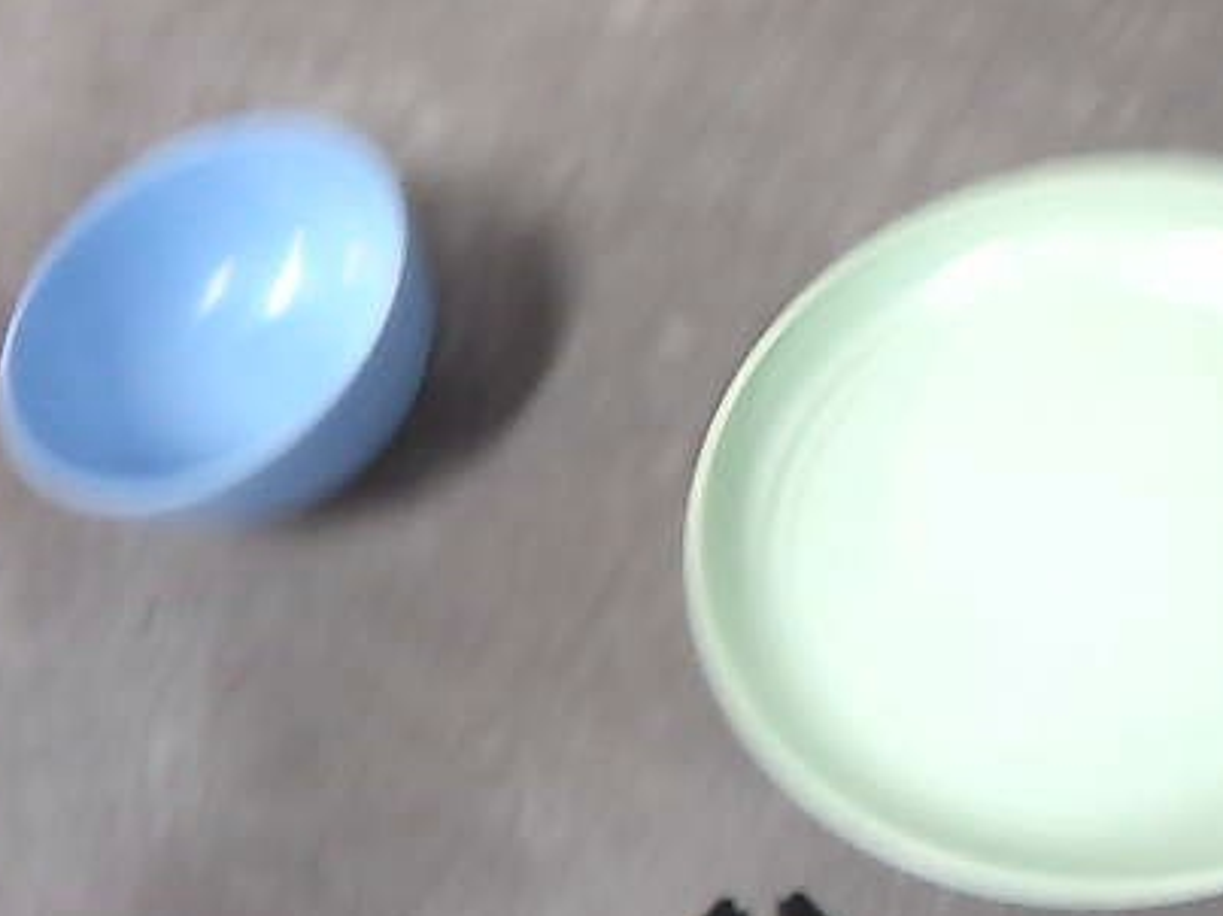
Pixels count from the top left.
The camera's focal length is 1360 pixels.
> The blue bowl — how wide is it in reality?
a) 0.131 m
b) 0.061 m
a
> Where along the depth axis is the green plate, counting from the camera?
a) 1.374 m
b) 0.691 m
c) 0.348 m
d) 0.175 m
c
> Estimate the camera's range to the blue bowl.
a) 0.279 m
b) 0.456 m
b
